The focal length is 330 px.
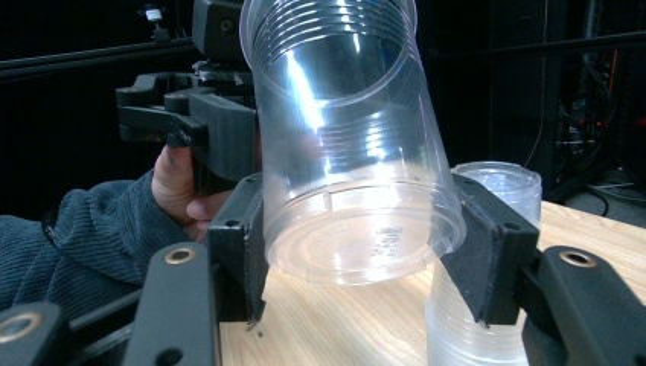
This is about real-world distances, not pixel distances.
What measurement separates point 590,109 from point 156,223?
81.42 inches

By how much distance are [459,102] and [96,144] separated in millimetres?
1453

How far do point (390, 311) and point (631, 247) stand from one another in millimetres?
287

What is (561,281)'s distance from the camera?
0.207 feet

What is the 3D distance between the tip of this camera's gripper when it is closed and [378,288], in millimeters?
295

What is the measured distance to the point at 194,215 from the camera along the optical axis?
20.0 centimetres

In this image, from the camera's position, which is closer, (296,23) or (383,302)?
(296,23)

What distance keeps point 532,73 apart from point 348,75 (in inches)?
62.88

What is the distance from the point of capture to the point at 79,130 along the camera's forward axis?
0.95 m

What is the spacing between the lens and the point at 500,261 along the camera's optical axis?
0.07m

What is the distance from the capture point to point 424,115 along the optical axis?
8.4 cm

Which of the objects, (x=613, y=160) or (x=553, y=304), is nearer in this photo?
(x=553, y=304)

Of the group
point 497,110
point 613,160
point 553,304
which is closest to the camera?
point 553,304

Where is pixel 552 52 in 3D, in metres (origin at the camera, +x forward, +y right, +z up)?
(1.009, 0.709, 0.404)

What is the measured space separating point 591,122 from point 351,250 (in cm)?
206.8

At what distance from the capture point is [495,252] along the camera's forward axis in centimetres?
7.5

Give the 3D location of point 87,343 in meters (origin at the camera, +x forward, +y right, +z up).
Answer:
(0.064, -0.045, -0.031)

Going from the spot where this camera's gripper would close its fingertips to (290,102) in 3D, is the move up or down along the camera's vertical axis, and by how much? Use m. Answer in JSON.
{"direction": "up", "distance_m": 0.028}

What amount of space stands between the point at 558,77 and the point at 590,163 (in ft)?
1.97

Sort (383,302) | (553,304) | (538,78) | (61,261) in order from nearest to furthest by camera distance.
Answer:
(553,304) → (61,261) → (383,302) → (538,78)

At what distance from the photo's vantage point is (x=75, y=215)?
23.6cm

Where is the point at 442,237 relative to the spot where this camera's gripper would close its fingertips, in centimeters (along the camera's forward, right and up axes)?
(-3.2, 2.1, -0.5)

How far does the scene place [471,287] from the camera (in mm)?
85

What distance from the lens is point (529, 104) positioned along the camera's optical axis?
1415 millimetres

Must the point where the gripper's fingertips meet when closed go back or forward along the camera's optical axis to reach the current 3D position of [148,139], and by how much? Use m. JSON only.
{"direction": "forward", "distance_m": 0.023}

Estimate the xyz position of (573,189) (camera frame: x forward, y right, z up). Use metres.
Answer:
(1.618, 1.243, -0.029)

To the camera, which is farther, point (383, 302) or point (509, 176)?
point (383, 302)
